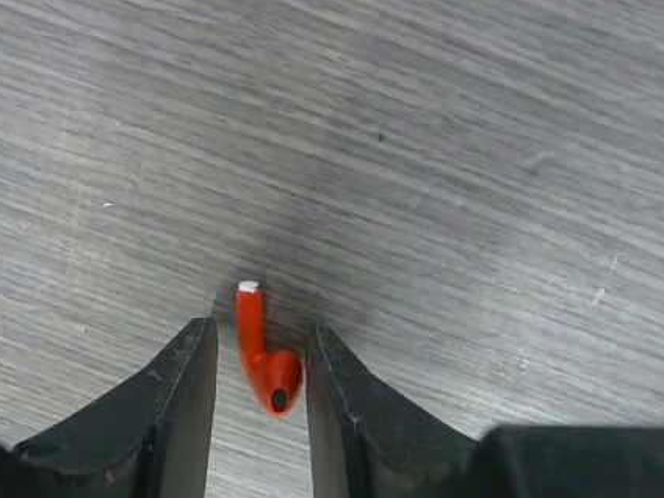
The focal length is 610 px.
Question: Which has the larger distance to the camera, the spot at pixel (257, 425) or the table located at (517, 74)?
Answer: spot at pixel (257, 425)

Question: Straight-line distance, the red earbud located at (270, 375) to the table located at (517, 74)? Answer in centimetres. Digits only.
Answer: 8.5

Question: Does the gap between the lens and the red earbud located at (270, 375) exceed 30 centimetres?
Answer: no

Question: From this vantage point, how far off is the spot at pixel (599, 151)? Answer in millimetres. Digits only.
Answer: 135

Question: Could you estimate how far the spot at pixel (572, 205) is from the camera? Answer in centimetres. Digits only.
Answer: 13.9

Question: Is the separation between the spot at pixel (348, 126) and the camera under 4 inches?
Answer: no

